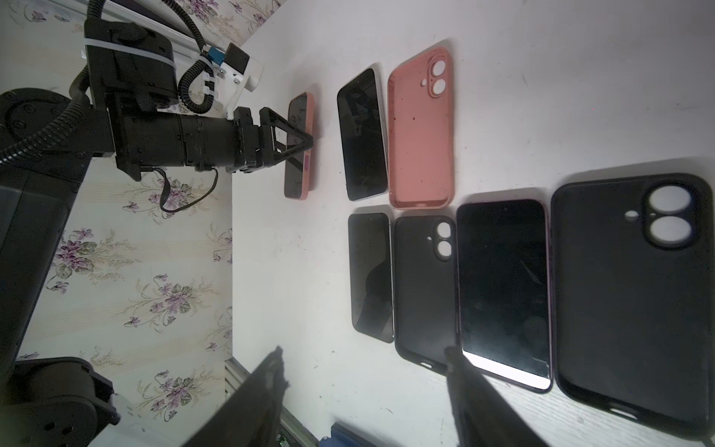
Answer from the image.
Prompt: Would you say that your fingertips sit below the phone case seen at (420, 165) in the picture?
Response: yes

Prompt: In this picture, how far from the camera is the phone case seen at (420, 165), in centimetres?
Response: 27.6

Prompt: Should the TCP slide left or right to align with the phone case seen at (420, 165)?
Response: right

